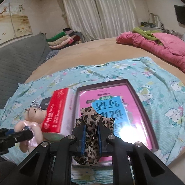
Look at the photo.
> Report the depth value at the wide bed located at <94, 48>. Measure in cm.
Around 102.0 cm.
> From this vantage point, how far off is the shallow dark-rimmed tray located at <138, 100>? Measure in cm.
27.4 cm, roughly.
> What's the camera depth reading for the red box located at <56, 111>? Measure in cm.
About 23.6 cm from the camera.
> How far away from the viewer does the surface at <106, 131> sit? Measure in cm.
8.8 cm.
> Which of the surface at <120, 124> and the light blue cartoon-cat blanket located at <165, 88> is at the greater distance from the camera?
The light blue cartoon-cat blanket located at <165, 88>, it's more distant.
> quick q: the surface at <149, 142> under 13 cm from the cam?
No
